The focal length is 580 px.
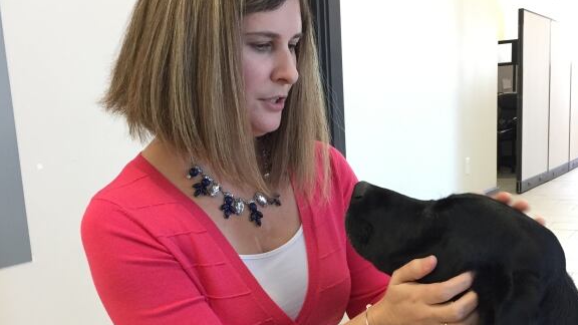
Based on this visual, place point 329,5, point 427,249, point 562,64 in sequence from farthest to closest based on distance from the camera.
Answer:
1. point 562,64
2. point 329,5
3. point 427,249

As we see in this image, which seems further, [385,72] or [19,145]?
[385,72]

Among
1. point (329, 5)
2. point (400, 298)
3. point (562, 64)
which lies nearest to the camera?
point (400, 298)

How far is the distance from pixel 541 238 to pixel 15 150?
152 cm

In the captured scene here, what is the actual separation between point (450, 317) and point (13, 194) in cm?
147

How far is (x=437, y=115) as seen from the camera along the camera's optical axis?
14.1ft

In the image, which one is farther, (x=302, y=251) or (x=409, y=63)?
(x=409, y=63)

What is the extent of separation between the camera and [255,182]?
1.08 meters

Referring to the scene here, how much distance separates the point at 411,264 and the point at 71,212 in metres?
1.45

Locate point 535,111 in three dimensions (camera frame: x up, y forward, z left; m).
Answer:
(0.54, 6.05, -2.60)

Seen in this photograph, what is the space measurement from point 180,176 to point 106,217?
0.51ft

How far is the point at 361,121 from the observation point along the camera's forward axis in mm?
3257

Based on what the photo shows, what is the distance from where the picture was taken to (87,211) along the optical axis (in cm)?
93

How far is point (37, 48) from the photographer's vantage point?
1859mm

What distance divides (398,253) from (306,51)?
440 mm

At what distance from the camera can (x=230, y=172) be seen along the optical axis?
1030mm

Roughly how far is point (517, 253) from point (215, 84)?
1.76 ft

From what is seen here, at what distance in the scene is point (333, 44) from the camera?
2920 millimetres

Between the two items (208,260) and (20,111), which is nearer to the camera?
(208,260)

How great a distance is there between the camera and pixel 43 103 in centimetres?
187

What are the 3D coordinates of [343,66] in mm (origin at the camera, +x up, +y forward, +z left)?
(500, 3061, -287)

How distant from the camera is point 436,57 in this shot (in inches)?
167

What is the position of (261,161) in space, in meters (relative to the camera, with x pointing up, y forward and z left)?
(0.00, 1.17, 0.05)
